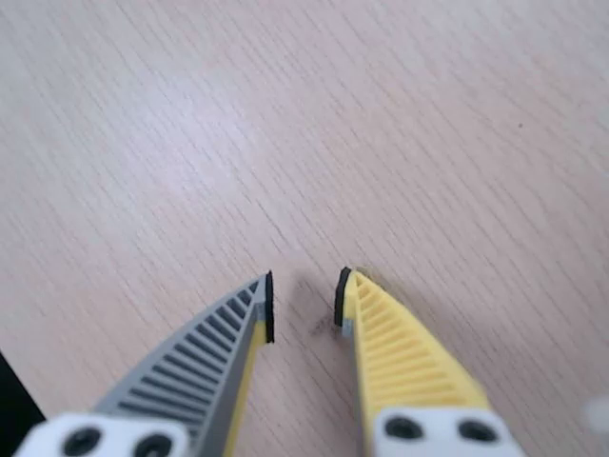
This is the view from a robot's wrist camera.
The spot at pixel (69, 121) has a depth from the camera of 14.0 cm.
The spot at pixel (445, 152) has a depth from the camera of 12.0 cm.
The spot at pixel (538, 413) has a depth from the camera of 12.0 cm.
The spot at pixel (561, 315) has a depth from the camera of 11.7 cm.
The spot at pixel (189, 369) has a depth from the camera of 8.9 cm.
